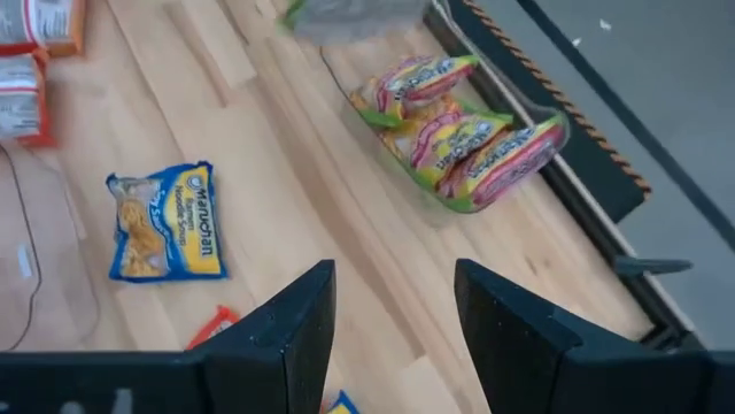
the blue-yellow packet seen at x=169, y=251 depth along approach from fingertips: 263 mm
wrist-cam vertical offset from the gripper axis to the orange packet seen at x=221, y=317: Down by 204 mm
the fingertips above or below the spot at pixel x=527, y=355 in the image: Above
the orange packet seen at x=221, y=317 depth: 415 mm
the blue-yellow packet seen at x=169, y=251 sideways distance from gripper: Left by 221 mm
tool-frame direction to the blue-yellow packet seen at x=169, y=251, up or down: Down
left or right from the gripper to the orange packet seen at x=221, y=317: Left
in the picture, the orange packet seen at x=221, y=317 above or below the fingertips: Below
